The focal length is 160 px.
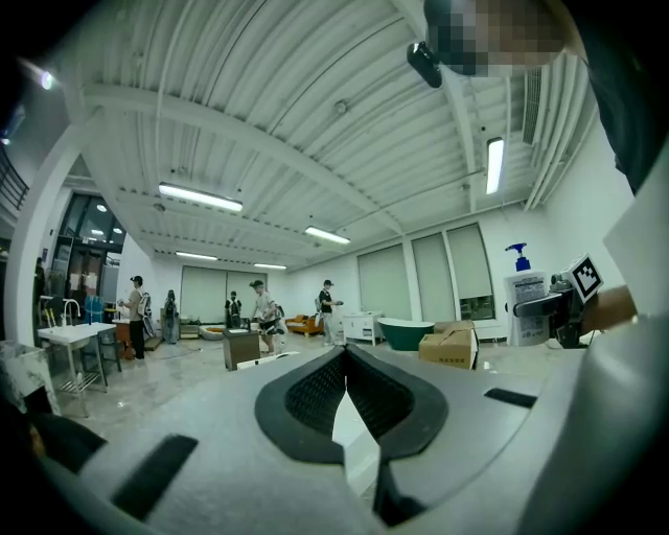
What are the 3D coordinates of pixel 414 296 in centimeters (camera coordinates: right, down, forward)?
(182.9, 68.6, 355.7)

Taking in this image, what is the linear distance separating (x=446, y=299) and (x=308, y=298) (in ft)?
15.16

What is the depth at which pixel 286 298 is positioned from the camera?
6436 millimetres

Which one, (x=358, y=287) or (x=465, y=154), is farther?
(x=358, y=287)

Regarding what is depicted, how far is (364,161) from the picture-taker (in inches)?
70.60

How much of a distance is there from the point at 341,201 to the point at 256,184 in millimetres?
1392

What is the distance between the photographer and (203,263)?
15.650ft

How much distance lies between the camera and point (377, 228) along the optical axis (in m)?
3.74

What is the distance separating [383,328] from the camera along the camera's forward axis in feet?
10.67

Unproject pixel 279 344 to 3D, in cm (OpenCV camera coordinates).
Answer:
(-161.1, 210.6, 394.7)

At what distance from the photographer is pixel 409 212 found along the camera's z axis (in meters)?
3.07

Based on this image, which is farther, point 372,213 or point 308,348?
point 308,348

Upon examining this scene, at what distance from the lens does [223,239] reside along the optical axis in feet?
11.87

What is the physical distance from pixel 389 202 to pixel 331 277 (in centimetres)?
327.8

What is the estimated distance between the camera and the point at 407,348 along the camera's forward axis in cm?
293.1

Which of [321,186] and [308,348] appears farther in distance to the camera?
[308,348]

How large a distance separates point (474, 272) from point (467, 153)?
251.1 centimetres
